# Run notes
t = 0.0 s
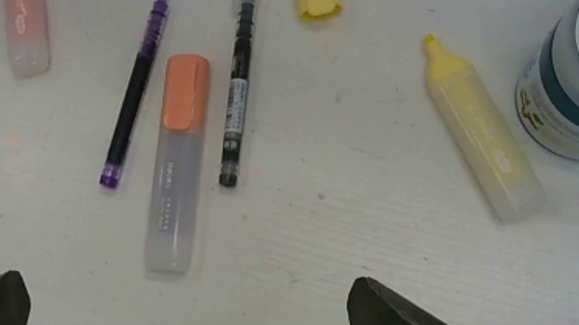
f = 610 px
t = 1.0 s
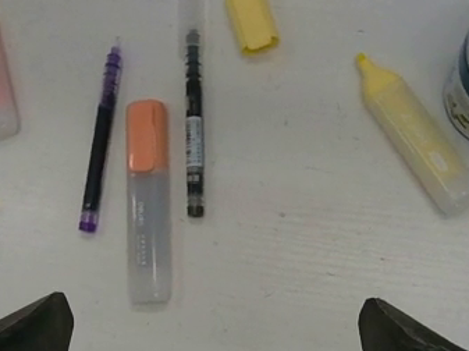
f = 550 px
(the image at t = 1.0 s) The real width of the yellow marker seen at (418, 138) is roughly 25 mm.
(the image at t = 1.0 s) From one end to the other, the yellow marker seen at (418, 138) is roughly 103 mm.
